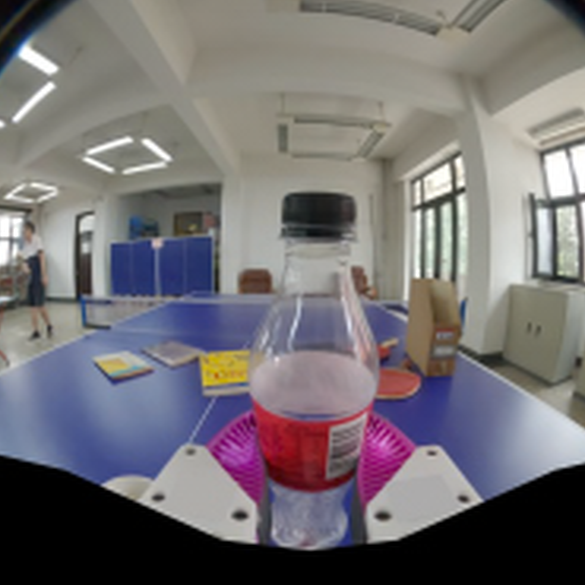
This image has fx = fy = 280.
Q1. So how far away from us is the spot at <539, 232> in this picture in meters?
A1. approximately 2.40 m

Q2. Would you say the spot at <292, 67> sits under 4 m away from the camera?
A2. yes

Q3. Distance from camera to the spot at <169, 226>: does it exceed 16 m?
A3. no

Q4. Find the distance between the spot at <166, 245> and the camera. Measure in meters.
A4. approximately 6.19 m

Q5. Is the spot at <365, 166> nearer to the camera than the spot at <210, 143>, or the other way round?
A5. the spot at <210, 143>

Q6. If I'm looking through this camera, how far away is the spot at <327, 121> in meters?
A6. approximately 3.54 m

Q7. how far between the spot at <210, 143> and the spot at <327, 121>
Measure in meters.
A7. approximately 1.98 m

